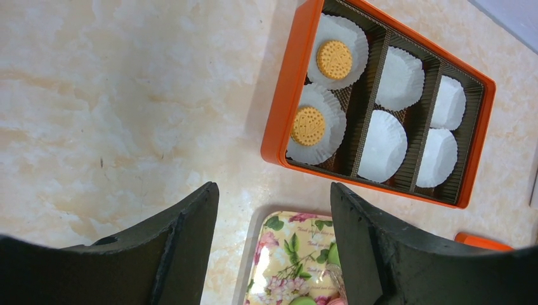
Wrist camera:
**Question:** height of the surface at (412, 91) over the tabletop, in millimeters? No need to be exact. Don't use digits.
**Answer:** twenty-three millimetres

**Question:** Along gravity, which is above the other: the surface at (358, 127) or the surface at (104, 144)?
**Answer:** the surface at (358, 127)

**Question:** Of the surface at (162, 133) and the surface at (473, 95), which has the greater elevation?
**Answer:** the surface at (473, 95)

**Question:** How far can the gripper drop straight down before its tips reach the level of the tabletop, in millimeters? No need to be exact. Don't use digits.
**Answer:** one hundred seventy-four millimetres

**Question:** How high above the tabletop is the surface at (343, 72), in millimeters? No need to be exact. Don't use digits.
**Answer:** eighteen millimetres

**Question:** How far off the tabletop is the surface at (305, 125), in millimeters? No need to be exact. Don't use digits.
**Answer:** eighteen millimetres

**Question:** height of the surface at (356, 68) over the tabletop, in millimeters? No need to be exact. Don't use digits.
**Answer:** twenty-two millimetres

